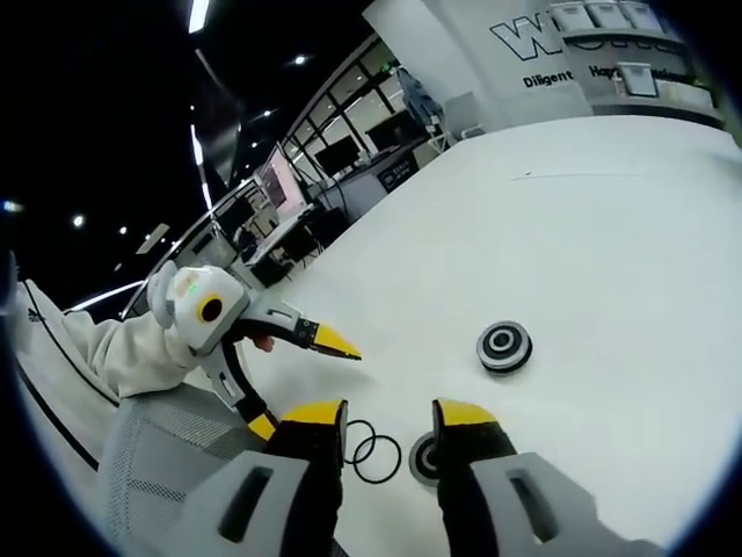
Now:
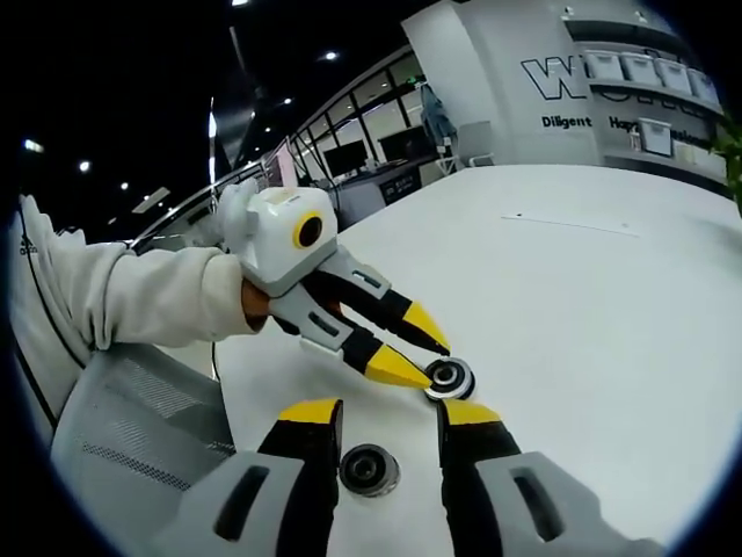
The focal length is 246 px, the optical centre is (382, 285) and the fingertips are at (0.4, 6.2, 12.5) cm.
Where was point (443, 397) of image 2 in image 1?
[499, 365]
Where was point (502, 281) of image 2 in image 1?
[529, 240]
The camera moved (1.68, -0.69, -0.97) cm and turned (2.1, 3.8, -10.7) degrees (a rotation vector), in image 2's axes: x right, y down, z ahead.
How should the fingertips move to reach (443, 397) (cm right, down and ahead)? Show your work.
Same point in image 1: (499, 365)
Lens distortion: too large to triangulate
Estimated depth ~ 16.9 cm
Right of the camera ~ 4.6 cm
Down from the camera ~ 8.5 cm
Offset = (right, down, depth) - fingertips = (4.6, 8.5, 16.9) - (0.4, 6.2, 12.5) = (4.2, 2.3, 4.4) cm
Between the fingers? no
